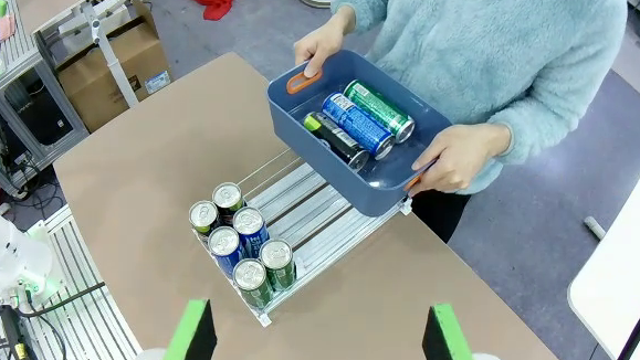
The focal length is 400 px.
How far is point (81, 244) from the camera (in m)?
0.933
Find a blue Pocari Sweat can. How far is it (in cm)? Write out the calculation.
Location: (226, 245)
Edge pixels: (215, 258), (240, 243)
Apparent size = √((240 - 215)² + (258 - 243)²) = 29 px
Real size ≈ 4.7 cm
Distance = focal length · real size / apparent size = 400 · 4.7 / 29 = 64.8 cm
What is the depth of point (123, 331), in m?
0.817
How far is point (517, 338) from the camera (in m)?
0.674
